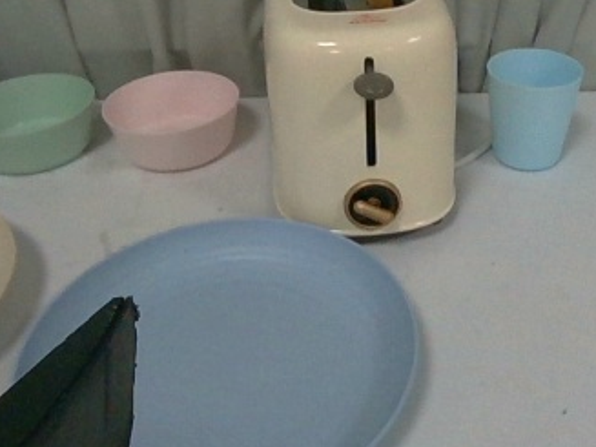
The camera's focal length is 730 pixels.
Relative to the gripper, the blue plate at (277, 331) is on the left.
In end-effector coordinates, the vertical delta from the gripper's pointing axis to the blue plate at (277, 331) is 25.8 centimeters down.
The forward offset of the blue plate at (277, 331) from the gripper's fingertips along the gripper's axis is 25.3 centimeters.
